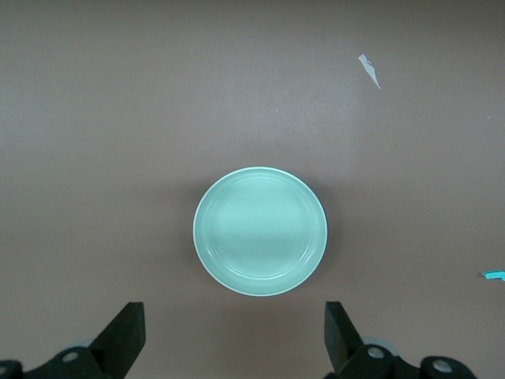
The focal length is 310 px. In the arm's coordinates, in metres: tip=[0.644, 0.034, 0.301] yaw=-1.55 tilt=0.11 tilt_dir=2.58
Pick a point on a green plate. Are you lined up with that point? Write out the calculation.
Green plate: at (260, 230)
Where the gripper would land: (260, 196)
Offset right in the picture ≈ -0.001 m
Offset up in the picture ≈ -0.054 m
Picture right, in the arm's axes = (cos(yaw), sin(yaw)) = (cos(-1.55), sin(-1.55)) = (0.021, -1.000)
Picture up, in the arm's axes = (-sin(yaw), cos(yaw)) = (1.000, 0.021)
Move = offset right × picture right + offset up × picture up = -0.001 × (0.021, -1.000) + (-0.054) × (1.000, 0.021) = (-0.054, 0.000) m
New position = tip + move = (0.644, 0.034) + (-0.054, 0.000) = (0.590, 0.034) m
Length of the move = √((-0.054)² + 0.000²) = 0.054 m
Lined up (within 0.02 m)? 0.054 ≥ 0.02, so no
